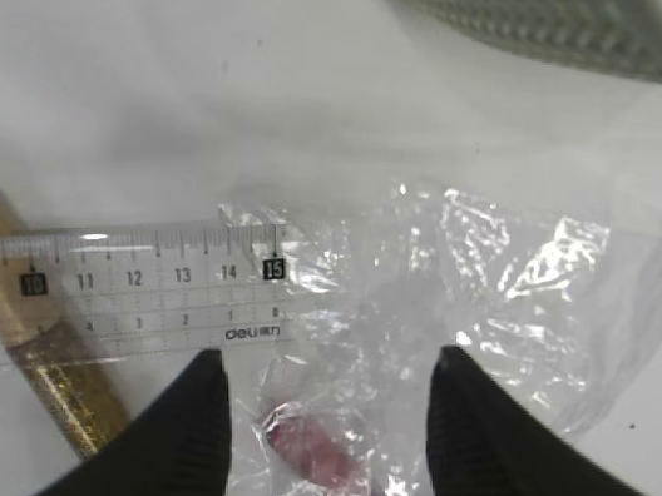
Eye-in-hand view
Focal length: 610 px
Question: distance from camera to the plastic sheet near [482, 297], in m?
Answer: About 0.187 m

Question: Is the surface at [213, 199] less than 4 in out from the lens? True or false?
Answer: False

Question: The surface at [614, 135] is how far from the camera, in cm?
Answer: About 18.5 cm

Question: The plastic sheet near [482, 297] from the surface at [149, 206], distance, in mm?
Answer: About 101 mm

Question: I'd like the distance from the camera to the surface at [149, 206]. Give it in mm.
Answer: About 146 mm

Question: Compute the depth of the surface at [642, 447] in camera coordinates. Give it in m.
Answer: About 0.234 m

